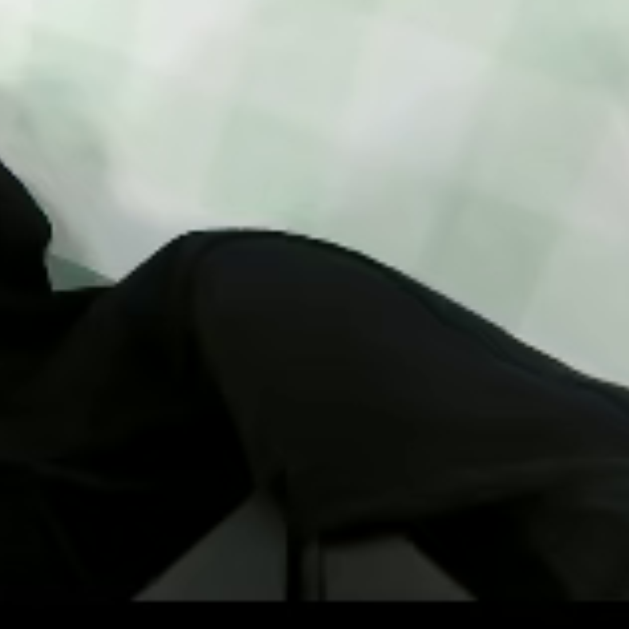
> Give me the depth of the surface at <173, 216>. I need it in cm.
32.5
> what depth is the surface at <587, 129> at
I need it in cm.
27.5
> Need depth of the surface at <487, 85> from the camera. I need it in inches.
11.0
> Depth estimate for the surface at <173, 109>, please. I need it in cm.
31.1
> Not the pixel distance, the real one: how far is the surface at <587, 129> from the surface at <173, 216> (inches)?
5.6
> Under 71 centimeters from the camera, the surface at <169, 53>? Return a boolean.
true
